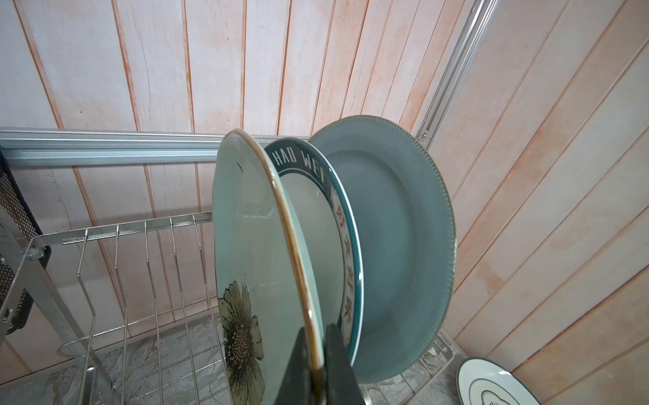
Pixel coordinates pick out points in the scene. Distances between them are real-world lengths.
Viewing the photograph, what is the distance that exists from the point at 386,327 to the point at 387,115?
489mm

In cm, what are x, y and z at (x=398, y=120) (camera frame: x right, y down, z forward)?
(20.3, -20.7, 57.3)

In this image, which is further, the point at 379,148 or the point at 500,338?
the point at 500,338

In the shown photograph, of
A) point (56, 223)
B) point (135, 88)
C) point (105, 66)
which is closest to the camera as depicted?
point (105, 66)

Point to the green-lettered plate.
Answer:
(313, 224)

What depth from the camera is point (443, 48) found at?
1.702ft

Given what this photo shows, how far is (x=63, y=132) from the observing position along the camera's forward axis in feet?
0.85

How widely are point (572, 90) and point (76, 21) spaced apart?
0.75 meters

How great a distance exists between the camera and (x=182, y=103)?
324mm

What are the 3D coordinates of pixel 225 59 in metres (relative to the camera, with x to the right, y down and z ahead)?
(-0.132, -0.200, 0.326)

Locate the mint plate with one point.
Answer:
[246, 245]

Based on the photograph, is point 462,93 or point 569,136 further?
point 462,93

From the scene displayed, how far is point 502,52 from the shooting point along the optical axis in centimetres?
48.8

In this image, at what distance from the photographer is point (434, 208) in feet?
0.50

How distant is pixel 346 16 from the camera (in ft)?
1.25

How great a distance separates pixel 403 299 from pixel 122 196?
0.41 meters

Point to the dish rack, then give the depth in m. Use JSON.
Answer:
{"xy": [116, 231], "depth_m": 0.236}

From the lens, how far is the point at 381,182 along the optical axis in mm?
194

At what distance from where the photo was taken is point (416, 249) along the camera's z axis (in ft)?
0.53

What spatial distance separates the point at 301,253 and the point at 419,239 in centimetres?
11.2
